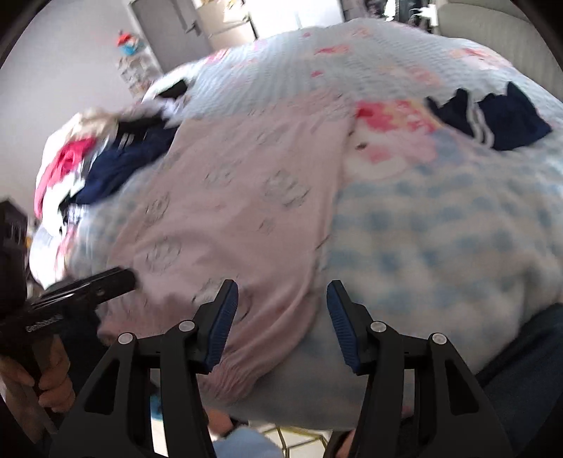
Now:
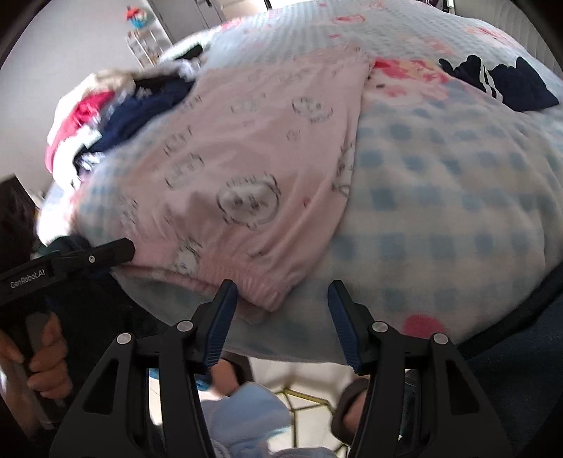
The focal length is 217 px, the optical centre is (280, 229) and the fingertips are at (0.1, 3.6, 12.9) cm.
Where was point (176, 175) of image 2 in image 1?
[152, 257]
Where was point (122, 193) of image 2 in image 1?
[107, 262]
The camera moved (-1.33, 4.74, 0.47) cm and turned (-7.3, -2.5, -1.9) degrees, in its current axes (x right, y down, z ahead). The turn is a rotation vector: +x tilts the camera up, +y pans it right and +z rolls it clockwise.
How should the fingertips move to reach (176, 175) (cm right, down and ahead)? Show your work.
Same point in image 1: (152, 257)
Lens distortion: too large to triangulate
Depth ≈ 17.4 cm
Right of the camera ≈ -9.3 cm
Down from the camera ≈ -4.8 cm
Offset = (right, down, depth) − fingertips = (-9.3, -4.8, 17.4) − (0.1, 3.6, 12.9) = (-9.4, -8.4, 4.5) cm
Between the fingers? no
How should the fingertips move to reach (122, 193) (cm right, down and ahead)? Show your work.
Same point in image 1: (107, 262)
Lens distortion: too large to triangulate
Depth ≈ 20.4 cm
Right of the camera ≈ -18.6 cm
Down from the camera ≈ -4.3 cm
Offset = (right, down, depth) − fingertips = (-18.6, -4.3, 20.4) − (0.1, 3.6, 12.9) = (-18.7, -7.9, 7.5) cm
Between the fingers? no
